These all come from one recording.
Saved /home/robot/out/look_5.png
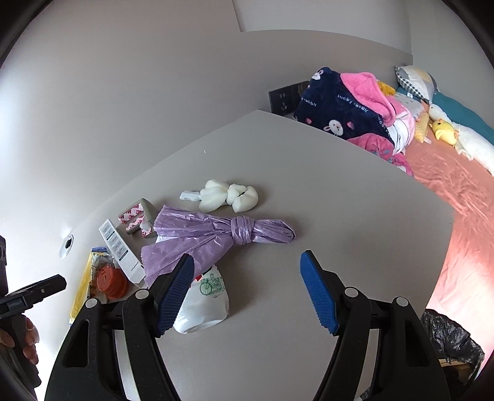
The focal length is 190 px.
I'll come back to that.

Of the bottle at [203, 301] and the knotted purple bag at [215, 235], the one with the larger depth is the knotted purple bag.
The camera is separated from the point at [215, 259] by 6.7 inches.
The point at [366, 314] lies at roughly 2.3 inches from the camera.
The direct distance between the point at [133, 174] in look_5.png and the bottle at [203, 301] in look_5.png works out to 13.3 inches.
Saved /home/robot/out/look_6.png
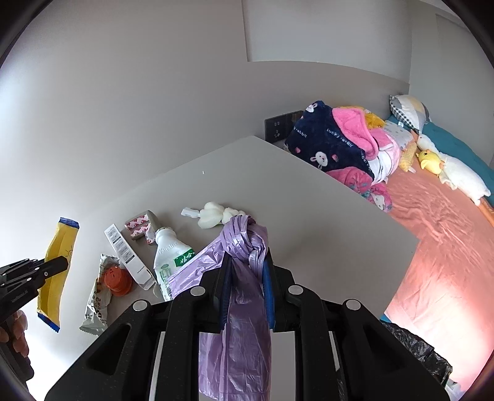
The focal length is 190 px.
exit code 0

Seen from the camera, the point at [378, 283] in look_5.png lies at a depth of 5.8 inches.
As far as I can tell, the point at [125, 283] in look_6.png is 8.4 inches from the camera.
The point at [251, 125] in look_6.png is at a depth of 19.8 inches.
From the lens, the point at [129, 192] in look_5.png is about 13.3 inches away.
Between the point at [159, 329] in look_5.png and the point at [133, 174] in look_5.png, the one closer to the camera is the point at [159, 329] in look_5.png.
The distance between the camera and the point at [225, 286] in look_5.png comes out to 7.2 inches.
